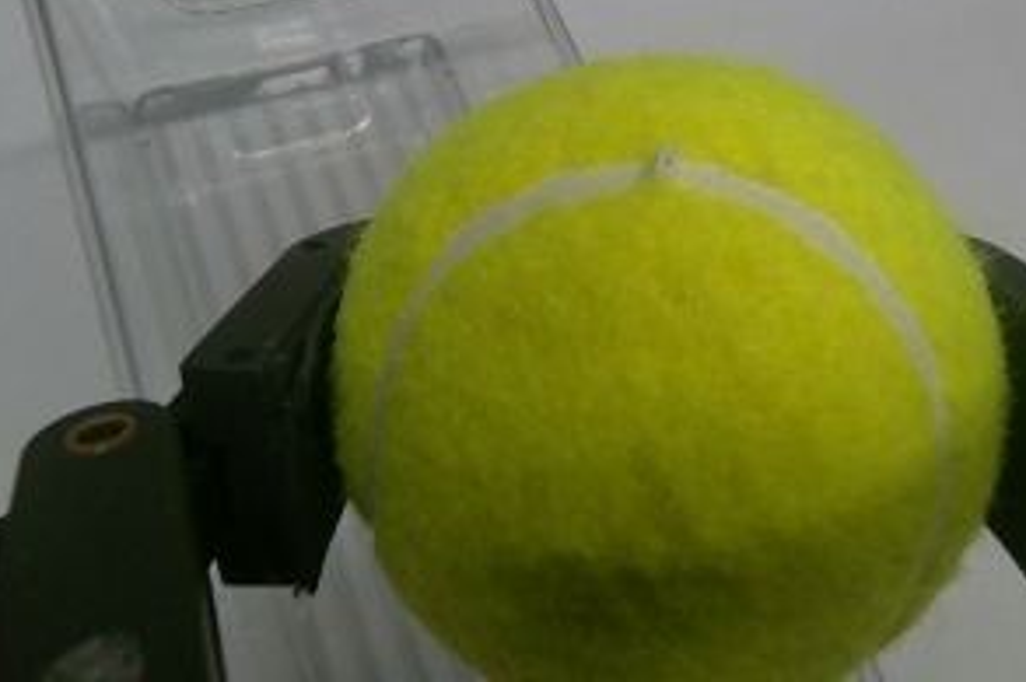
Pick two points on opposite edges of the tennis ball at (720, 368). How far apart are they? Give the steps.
Real size ≈ 6.3 cm
Edges: (334, 368), (1003, 368)
Size in the image = 1003 - 334 = 669 px
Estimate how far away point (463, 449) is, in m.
0.064
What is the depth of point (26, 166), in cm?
21.0
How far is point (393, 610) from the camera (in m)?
0.187
